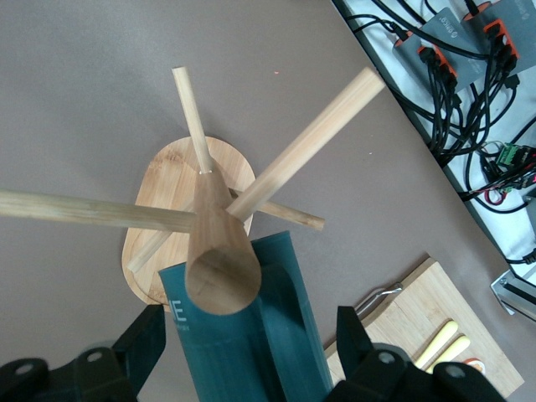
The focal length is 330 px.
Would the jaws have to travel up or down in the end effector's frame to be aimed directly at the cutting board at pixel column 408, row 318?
down

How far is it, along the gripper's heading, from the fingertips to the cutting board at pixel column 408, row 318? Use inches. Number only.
12

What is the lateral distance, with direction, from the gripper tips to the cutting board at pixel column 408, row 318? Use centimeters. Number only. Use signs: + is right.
21

